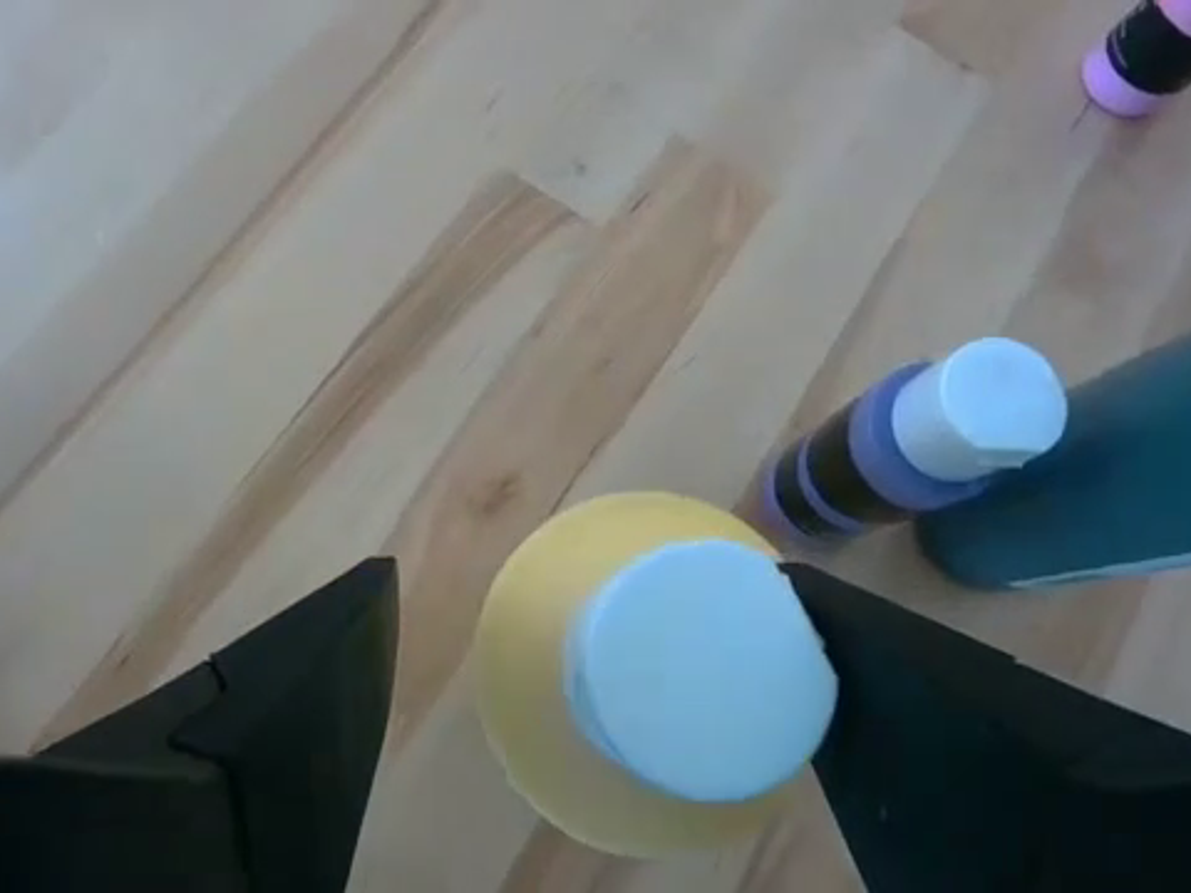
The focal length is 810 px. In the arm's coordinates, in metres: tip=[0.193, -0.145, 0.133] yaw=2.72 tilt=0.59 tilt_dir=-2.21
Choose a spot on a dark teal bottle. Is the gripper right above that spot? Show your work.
Dark teal bottle: at (1127, 475)
Where the gripper would land: (587, 593)
Offset right in the image ≈ 0.134 m
Offset up in the image ≈ 0.028 m
Image right, in the arm's axes = (cos(yaw), sin(yaw)) = (cos(2.72), sin(2.72)) = (-0.912, 0.409)
Image up, in the arm's axes = (-sin(yaw), cos(yaw)) = (-0.409, -0.912)
Move = offset right × image right + offset up × image up = 0.134 × (-0.912, 0.409) + 0.028 × (-0.409, -0.912) = (-0.134, 0.029) m
Target = tip + move = (0.193, -0.145) + (-0.134, 0.029) = (0.059, -0.116) m
Distance to move = √((-0.134)² + 0.029²) = 0.137 m
Lined up (within 0.02 m)? 0.137 ≥ 0.02, so no
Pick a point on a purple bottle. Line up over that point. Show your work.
Purple bottle: at (906, 460)
Where the gripper would land: (587, 593)
Offset right in the image ≈ 0.086 m
Offset up in the image ≈ 0.032 m
Image right, in the arm's axes = (cos(yaw), sin(yaw)) = (cos(2.72), sin(2.72)) = (-0.912, 0.409)
Image up, in the arm's axes = (-sin(yaw), cos(yaw)) = (-0.409, -0.912)
Move = offset right × image right + offset up × image up = 0.086 × (-0.912, 0.409) + 0.032 × (-0.409, -0.912) = (-0.092, 0.006) m
Target = tip + move = (0.193, -0.145) + (-0.092, 0.006) = (0.101, -0.139) m
Distance to move = √((-0.092)² + 0.006²) = 0.092 m
Lined up before moving (within 0.02 m)? 0.092 ≥ 0.02, so no
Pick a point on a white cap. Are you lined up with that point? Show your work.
White cap: at (671, 670)
Where the gripper would land: (587, 593)
Offset right in the image ≈ 0.003 m
Offset up in the image ≈ -0.010 m
Image right, in the arm's axes = (cos(yaw), sin(yaw)) = (cos(2.72), sin(2.72)) = (-0.912, 0.409)
Image up, in the arm's axes = (-sin(yaw), cos(yaw)) = (-0.409, -0.912)
Move = offset right × image right + offset up × image up = 0.003 × (-0.912, 0.409) + (-0.010) × (-0.409, -0.912) = (0.001, 0.010) m
Target = tip + move = (0.193, -0.145) + (0.001, 0.010) = (0.194, -0.135) m
Distance to move = √(0.001² + 0.010²) = 0.010 m
Lined up (within 0.02 m)? 0.010 < 0.02, so yes
